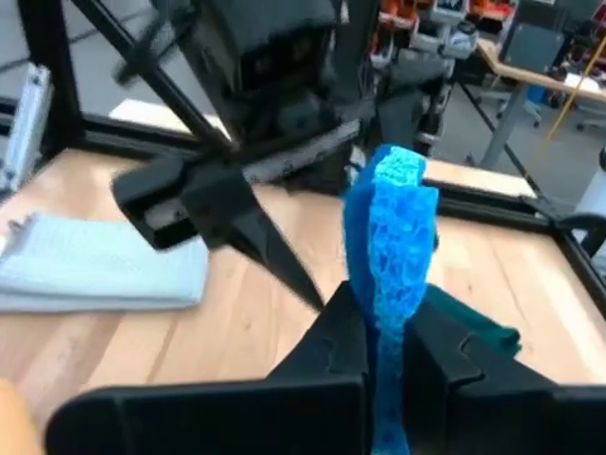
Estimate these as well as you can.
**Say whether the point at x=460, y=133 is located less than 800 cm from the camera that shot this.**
yes

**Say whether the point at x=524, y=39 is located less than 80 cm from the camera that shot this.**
no

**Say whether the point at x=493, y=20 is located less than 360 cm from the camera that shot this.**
yes

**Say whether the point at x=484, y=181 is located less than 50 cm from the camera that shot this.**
no

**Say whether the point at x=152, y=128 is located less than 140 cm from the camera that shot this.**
yes

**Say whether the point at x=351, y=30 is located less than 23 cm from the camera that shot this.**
no

